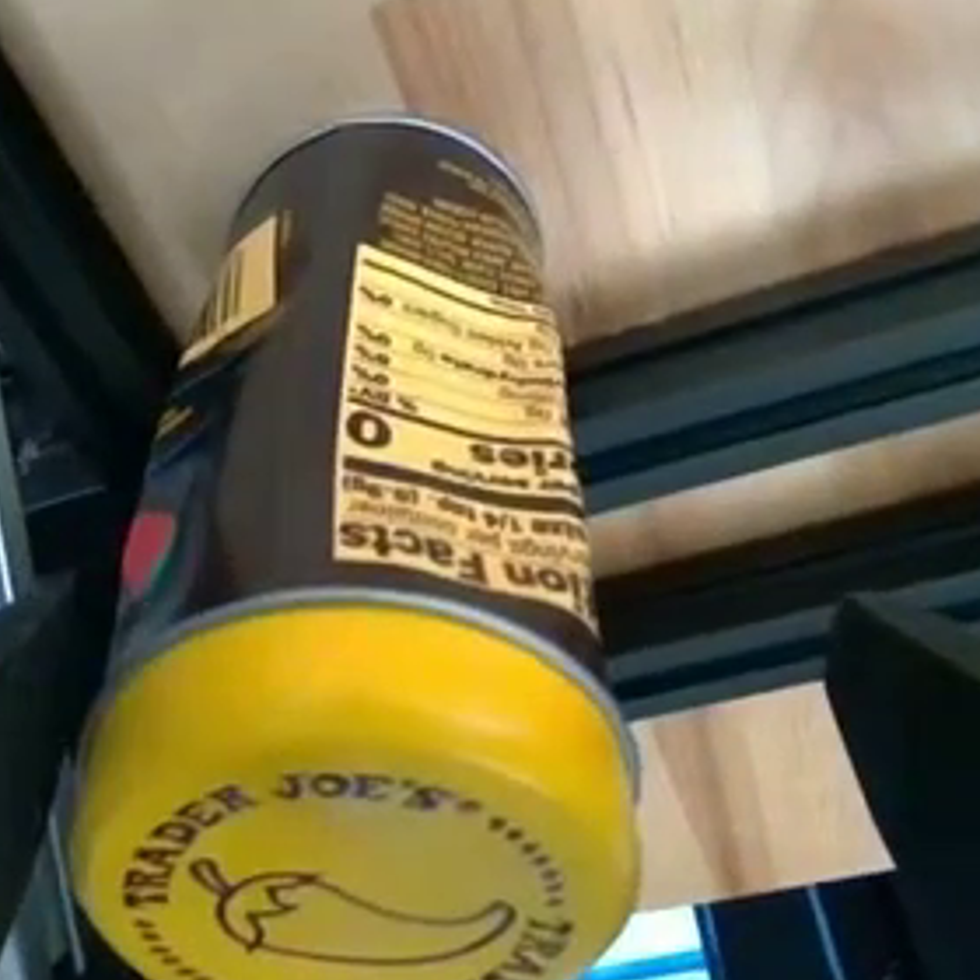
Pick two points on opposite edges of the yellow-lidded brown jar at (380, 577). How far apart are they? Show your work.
True span ≈ 4.5 cm
Edges: (124, 577), (589, 577)
Span in pixels = 589 − 124 = 465 px
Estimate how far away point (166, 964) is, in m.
0.108
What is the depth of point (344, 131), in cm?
16.5
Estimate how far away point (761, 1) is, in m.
0.156
